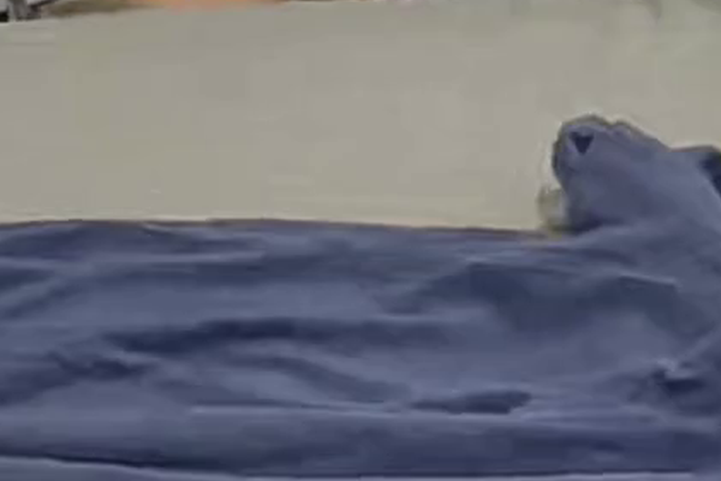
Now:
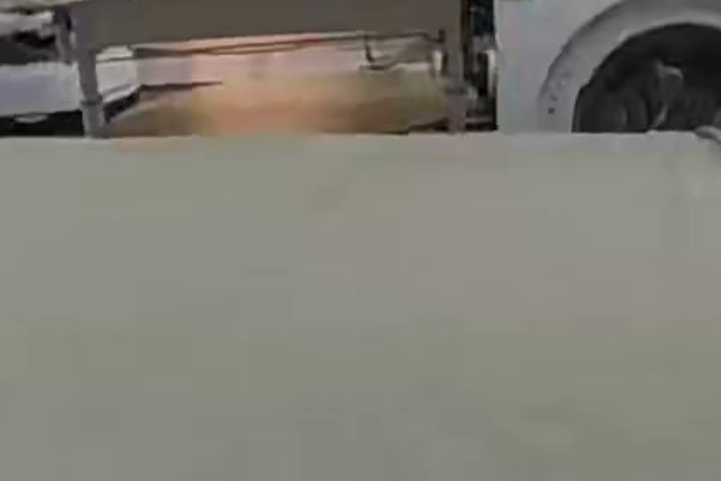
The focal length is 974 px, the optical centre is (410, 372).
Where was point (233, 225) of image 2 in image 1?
[140, 93]
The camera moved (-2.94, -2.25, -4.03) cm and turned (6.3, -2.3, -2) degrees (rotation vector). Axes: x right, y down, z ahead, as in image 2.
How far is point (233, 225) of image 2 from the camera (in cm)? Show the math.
Match in image 1: (140, 93)
Lens distortion: too large to triangulate
Depth by eye: about 81.4 cm
